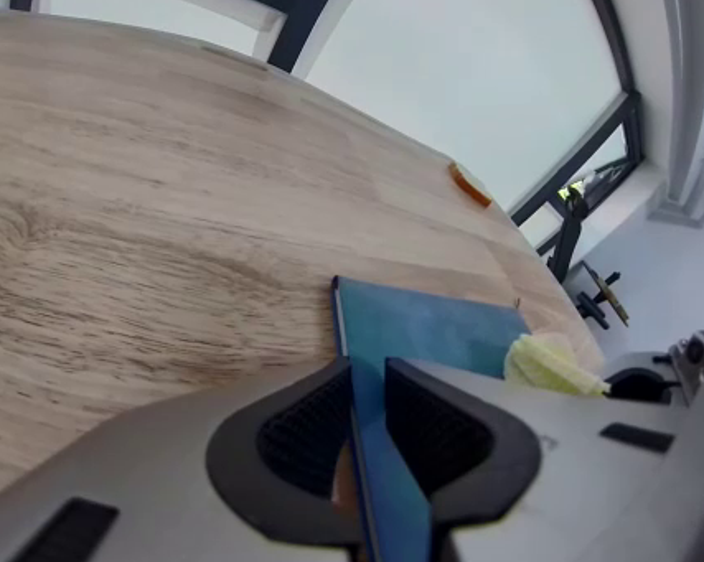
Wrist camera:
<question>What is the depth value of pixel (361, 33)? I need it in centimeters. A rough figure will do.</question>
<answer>Roughly 55 centimeters.</answer>
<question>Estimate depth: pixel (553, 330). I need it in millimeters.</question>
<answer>I'd say 289 millimeters.</answer>
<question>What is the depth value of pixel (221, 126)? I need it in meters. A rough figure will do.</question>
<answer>Pixel (221, 126) sits about 0.17 meters away.</answer>
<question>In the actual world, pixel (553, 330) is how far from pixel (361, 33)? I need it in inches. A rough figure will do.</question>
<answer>Approximately 36 inches.</answer>
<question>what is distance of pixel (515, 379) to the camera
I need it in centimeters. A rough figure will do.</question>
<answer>Around 15 centimeters.</answer>
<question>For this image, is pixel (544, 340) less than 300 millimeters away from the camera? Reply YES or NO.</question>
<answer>YES</answer>
